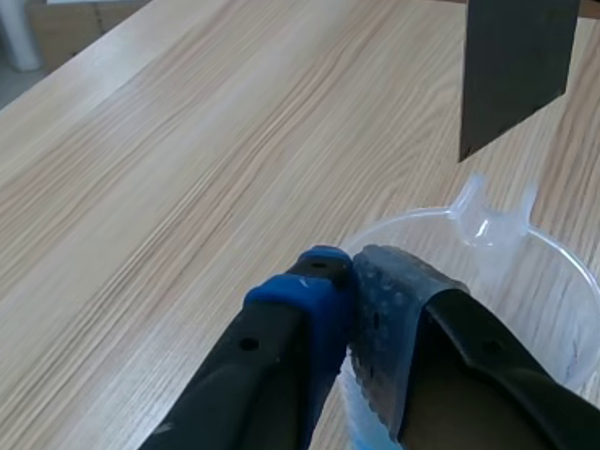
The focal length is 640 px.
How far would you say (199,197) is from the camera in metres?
0.408

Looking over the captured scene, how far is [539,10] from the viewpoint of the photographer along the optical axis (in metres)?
0.145

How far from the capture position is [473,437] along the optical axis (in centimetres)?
8.6

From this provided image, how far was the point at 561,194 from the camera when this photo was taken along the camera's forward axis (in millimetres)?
386

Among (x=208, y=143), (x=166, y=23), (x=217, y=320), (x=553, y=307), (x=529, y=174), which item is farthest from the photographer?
(x=166, y=23)

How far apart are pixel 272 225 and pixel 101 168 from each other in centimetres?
13.8

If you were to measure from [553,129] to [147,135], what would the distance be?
282 millimetres

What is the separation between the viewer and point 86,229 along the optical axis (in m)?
0.391

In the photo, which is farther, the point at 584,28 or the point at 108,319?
the point at 584,28

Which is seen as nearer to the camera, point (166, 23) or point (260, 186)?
point (260, 186)

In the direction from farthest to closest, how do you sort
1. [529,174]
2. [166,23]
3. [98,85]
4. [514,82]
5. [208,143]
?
[166,23], [98,85], [208,143], [529,174], [514,82]

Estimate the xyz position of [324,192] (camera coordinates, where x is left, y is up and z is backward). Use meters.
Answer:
(-0.015, 0.020, -0.404)

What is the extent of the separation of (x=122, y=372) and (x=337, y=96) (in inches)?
10.82

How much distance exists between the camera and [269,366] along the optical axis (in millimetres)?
85

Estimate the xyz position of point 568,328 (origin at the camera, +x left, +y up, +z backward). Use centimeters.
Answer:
(-9.0, -3.5, -21.3)

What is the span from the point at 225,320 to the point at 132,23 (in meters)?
0.398

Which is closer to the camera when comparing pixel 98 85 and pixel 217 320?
pixel 217 320

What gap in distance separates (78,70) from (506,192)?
371 millimetres

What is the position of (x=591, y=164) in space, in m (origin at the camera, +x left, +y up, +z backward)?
(-0.182, 0.037, -0.406)

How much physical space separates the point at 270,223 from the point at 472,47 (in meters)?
0.258

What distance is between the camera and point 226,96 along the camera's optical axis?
1.649 ft

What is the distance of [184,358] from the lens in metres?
0.310

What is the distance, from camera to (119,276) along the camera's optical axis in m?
0.357
